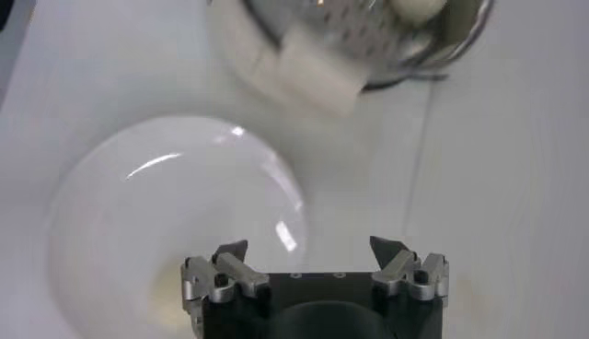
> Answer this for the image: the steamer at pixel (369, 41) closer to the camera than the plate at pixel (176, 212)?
yes
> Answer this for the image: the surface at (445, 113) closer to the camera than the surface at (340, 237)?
no
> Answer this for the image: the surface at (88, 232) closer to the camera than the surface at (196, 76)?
yes
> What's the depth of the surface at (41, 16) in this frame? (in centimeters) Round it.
34 cm
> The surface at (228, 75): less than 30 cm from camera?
no
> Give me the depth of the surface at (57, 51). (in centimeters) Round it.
34 cm
